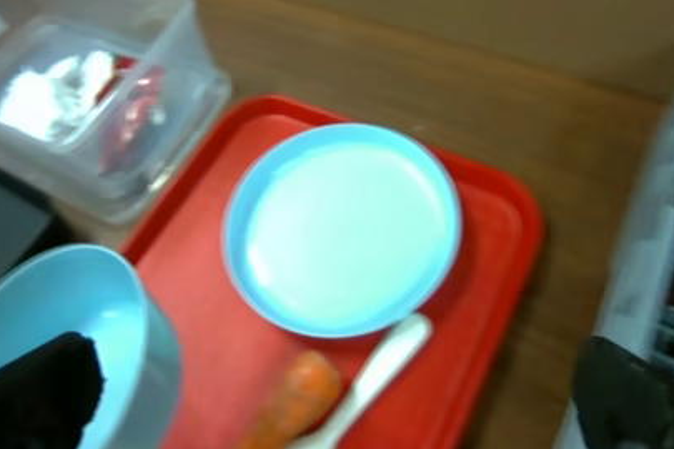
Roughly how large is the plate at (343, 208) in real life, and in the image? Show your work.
Real size ≈ 18.5 cm
Opposite edges: (225, 231), (460, 231)
Size in pixels = 460 - 225 = 235 px
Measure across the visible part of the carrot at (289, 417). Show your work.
Real size ≈ 3.0 cm
Opposite edges: (267, 402), (305, 428)
Size in pixels = sqrt((305 - 267)^2 + (428 - 402)^2) = 46 px
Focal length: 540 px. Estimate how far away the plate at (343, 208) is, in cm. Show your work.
Depth = focal length * real size / size in pixels = 540 * 18.5 / 235 = 42.5 cm
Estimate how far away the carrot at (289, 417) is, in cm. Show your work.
Depth = focal length * real size / size in pixels = 540 * 3.0 / 46 = 35.2 cm
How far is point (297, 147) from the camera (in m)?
0.474
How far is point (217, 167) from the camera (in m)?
0.498
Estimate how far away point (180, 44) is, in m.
0.475
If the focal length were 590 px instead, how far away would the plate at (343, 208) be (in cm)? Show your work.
Depth = focal length * real size / size in pixels = 590 * 18.5 / 235 = 46.4 cm
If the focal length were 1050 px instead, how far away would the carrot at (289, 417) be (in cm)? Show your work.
Depth = focal length * real size / size in pixels = 1050 * 3.0 / 46 = 68.5 cm
